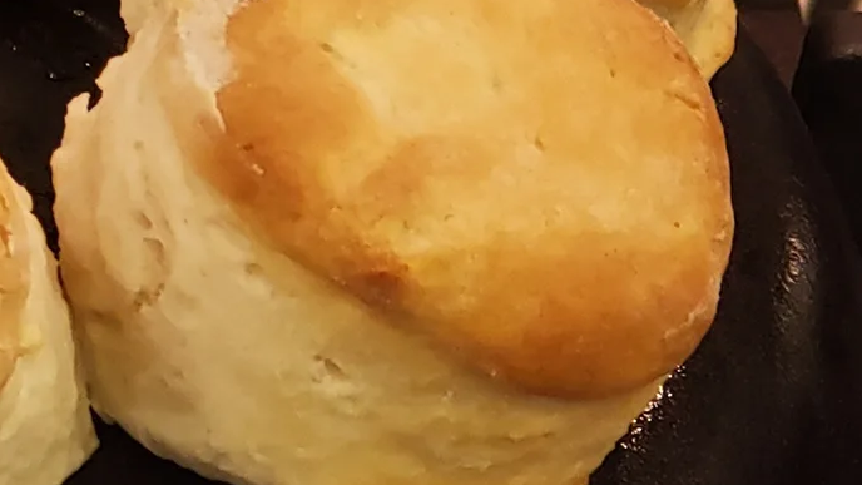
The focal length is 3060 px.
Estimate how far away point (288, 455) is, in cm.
33.1
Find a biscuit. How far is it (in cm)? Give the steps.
Position in the image: (391, 221)
Edges: (57, 227), (732, 216)
Span in pixels = √((732 - 57)² + (227 - 216)²) = 675 px
True span ≈ 7.1 cm
Depth = focal length × true span / span in pixels = 3060 × 7.1 / 675 = 32.2 cm
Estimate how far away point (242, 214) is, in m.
0.318
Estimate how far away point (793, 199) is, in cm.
38.4
